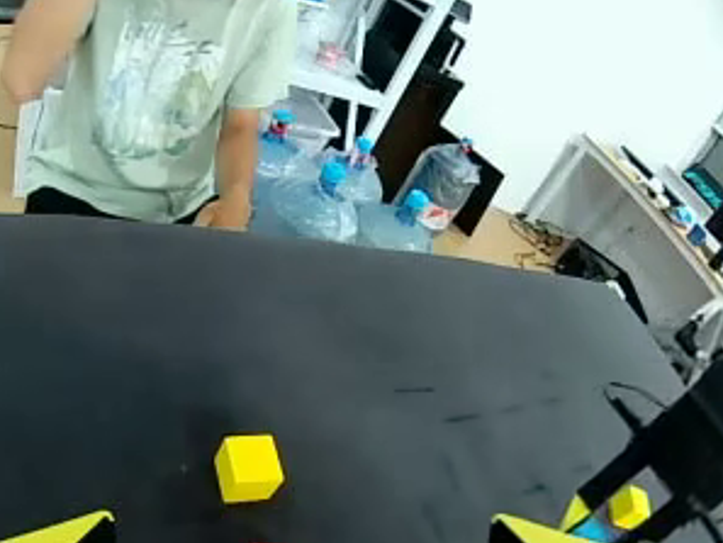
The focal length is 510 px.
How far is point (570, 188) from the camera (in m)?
2.859
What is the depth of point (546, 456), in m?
0.443
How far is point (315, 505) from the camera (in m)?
0.318
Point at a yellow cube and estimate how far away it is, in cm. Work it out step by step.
Location: (247, 463)
Endpoints: (218, 471), (281, 465)
Size in the image = √((281 − 218)² + (471 − 465)²) = 63 px
True size ≈ 3.7 cm
Depth = focal length × true size / size in the image = 510 × 3.7 / 63 = 30.0 cm
